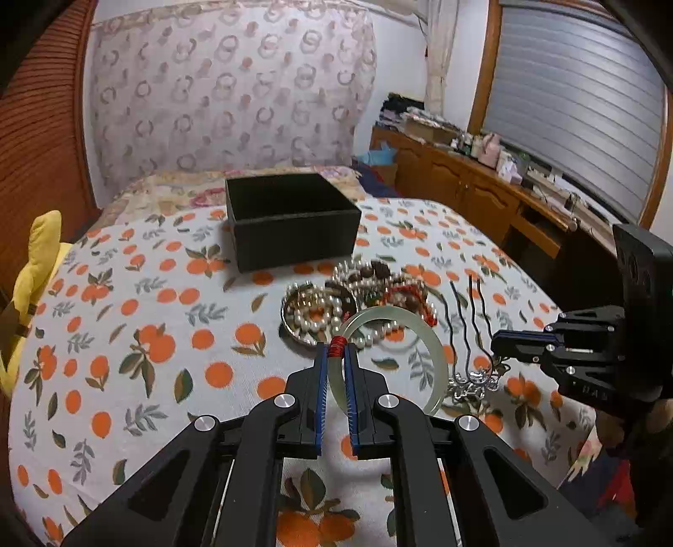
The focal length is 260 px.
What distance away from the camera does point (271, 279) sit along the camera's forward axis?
0.25 m

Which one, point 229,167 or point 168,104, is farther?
point 229,167

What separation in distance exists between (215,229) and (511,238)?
58.16 inches

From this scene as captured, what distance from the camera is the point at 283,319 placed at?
20.0 centimetres

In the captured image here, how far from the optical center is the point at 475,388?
0.18 metres

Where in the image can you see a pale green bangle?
(435, 358)

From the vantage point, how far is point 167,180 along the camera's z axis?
104.6 centimetres

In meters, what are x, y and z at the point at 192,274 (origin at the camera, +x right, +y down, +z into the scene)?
(-0.146, -0.012, 0.233)

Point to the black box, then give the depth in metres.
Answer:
(290,219), 0.227 metres

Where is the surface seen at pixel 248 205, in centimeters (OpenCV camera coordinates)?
(-11.6, -10.7, 31.8)

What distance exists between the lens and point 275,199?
0.33m

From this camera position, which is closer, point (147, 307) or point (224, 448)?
point (224, 448)

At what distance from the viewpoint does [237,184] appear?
295mm

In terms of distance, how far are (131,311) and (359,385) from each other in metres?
0.22

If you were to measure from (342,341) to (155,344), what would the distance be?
6.10 inches

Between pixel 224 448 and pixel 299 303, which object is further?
pixel 299 303

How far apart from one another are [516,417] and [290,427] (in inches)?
8.04

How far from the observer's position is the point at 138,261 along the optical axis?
0.23 metres

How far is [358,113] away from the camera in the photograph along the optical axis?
186.4 cm
